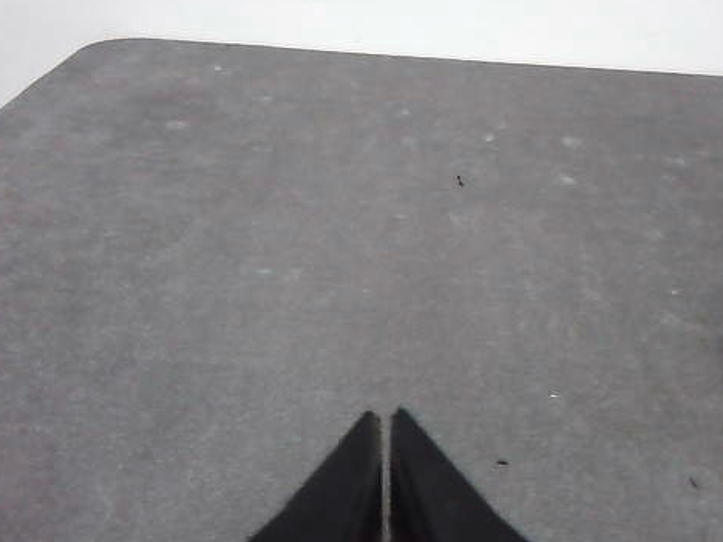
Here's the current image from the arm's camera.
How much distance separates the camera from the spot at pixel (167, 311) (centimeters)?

34.0 centimeters

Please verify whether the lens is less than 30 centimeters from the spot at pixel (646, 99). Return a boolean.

false

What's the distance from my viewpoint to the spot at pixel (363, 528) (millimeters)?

95 millimeters

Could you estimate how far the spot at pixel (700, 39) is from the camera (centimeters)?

67.2 centimeters

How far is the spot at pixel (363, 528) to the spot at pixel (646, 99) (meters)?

0.620 meters

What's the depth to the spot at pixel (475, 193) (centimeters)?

45.8 centimeters

